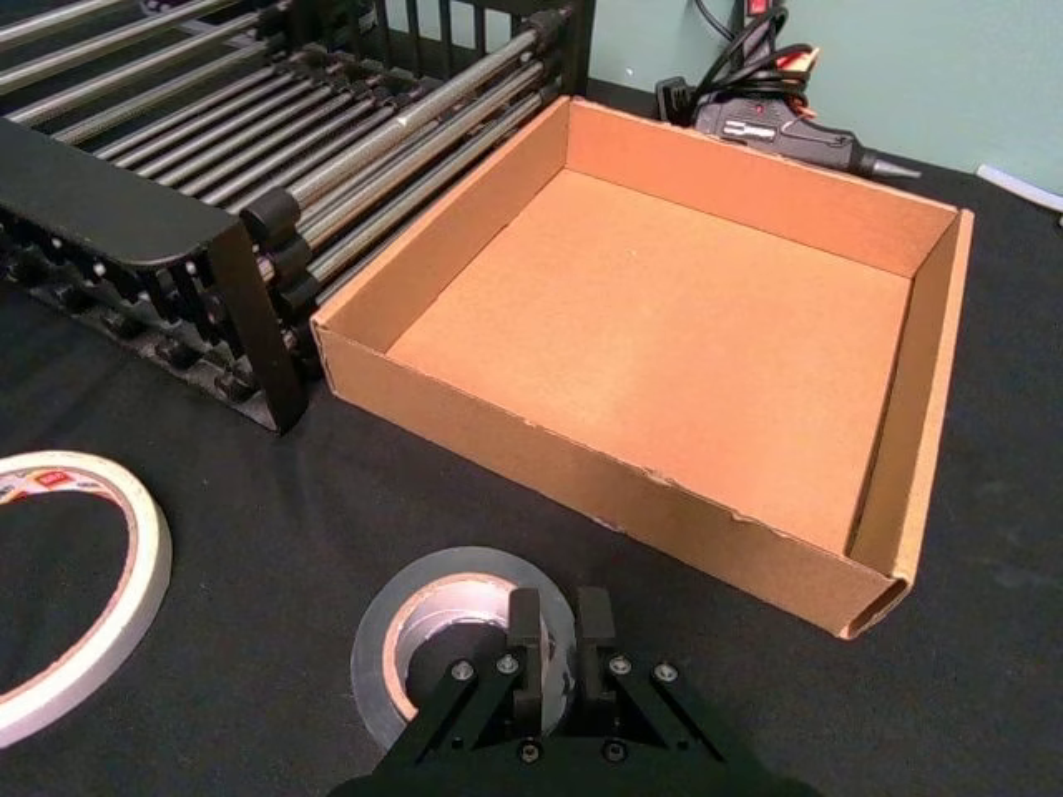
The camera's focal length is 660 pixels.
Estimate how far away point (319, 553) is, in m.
0.211
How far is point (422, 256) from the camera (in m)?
0.266
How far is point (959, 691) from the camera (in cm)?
18.9
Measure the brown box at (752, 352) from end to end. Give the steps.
Actual size ≈ 20.2 cm
Edge pixels: (436, 203), (938, 440)
Size in the image = √((938 − 436)² + (440 − 203)²) = 555 px
